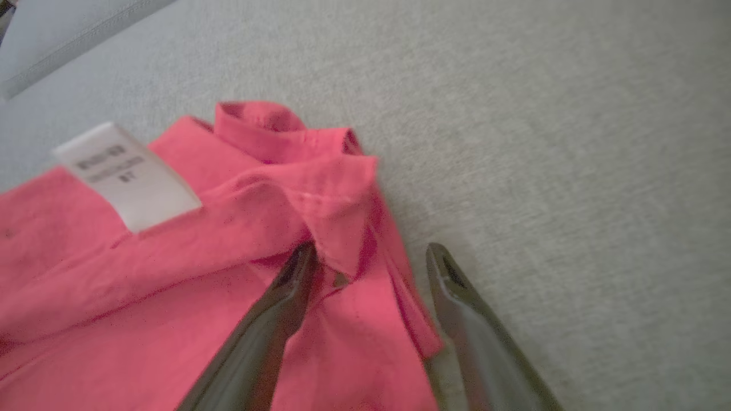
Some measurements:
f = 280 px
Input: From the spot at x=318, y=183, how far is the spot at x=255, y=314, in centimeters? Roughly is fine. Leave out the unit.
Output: 4
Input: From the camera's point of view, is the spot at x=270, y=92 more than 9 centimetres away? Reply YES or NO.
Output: YES
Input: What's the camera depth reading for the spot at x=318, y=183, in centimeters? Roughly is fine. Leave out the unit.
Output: 9
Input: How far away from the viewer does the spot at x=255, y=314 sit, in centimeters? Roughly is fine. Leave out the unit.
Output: 8
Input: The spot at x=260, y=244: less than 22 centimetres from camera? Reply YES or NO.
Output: YES
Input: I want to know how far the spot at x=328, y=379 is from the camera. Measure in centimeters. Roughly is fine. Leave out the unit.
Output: 9
